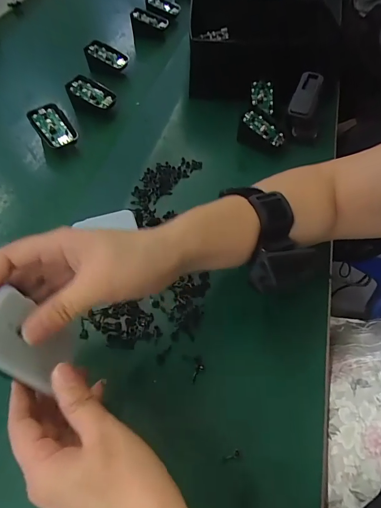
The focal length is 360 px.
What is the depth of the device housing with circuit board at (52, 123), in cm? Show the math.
Endpoints: (39, 107), (66, 146)
Physical size: about 6.5 cm
Size in pixels = sqrt((66 - 39)^2 + (146 - 107)^2) = 47 px
Depth = focal length * physical size / size in pixels = 360 * 6.5 / 47 = 49.8 cm
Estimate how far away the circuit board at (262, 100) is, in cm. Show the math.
Endpoints: (269, 81), (269, 115)
Physical size: about 5.3 cm
Size in pixels = 115 - 81 = 34 px
Depth = focal length * physical size / size in pixels = 360 * 5.3 / 34 = 56.1 cm
